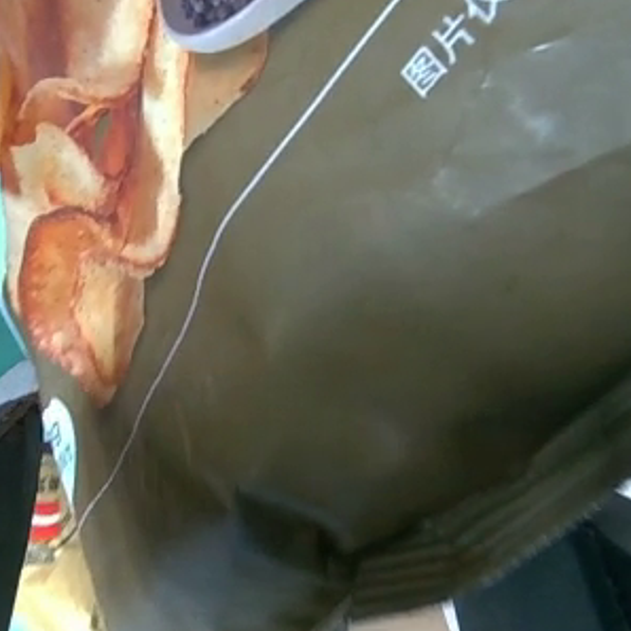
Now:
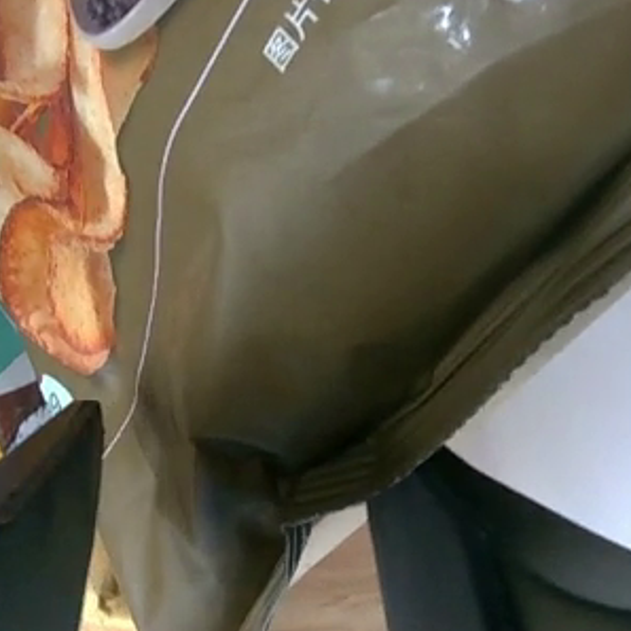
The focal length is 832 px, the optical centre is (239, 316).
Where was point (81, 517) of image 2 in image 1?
on the gripper
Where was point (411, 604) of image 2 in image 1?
on the gripper
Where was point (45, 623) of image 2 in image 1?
on the gripper
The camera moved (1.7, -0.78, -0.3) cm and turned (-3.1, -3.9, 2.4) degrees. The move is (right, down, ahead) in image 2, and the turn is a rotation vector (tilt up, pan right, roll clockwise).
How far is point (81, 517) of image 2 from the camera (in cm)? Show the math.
In image 1: it moves with the camera, so can't triangulate
Estimated depth: about 13.1 cm
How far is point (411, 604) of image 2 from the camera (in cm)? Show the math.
In image 1: it moves with the camera, so can't triangulate
Estimated depth: about 11.3 cm
